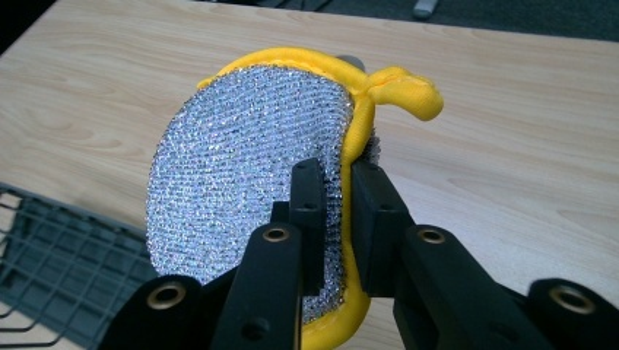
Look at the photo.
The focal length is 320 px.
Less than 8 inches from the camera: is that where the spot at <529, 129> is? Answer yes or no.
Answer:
no
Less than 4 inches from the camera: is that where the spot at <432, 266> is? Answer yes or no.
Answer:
yes
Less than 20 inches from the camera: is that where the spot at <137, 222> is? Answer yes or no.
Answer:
yes
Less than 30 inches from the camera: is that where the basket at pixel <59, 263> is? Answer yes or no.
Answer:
yes
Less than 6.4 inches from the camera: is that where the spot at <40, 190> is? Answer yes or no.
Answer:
no
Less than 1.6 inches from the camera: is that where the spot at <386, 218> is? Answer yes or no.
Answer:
no
